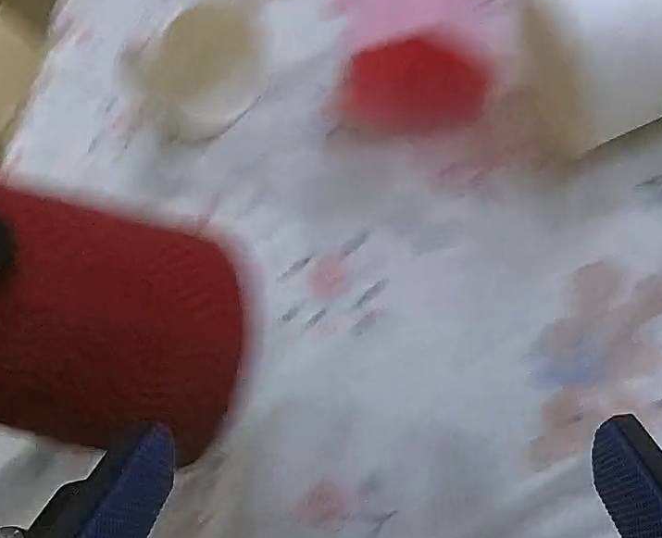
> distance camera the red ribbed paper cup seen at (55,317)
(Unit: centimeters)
12.5
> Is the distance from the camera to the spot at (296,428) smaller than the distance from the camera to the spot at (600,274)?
no
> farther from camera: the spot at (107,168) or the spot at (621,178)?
spot at (107,168)
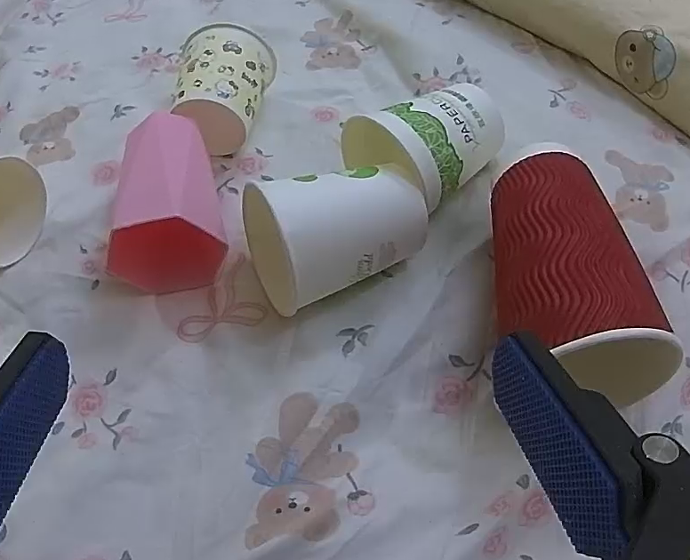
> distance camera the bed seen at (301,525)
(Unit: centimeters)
23.0
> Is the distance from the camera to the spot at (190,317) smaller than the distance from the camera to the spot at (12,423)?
no
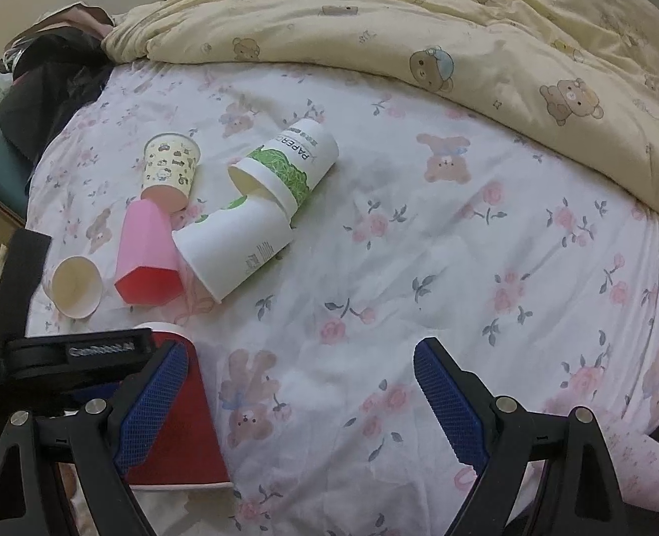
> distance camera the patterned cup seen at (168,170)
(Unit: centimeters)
27.7
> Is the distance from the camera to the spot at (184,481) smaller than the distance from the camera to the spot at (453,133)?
yes
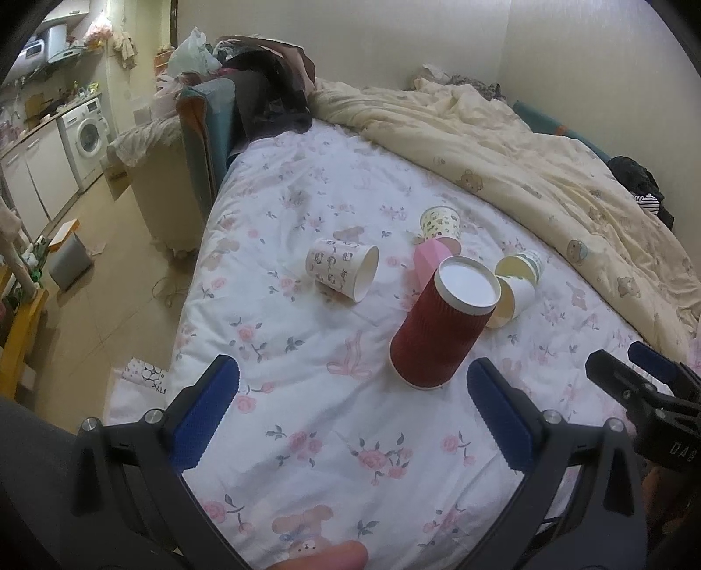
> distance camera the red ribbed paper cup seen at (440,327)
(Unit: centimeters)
21.5
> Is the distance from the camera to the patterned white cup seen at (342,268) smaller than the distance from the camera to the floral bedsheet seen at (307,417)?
no
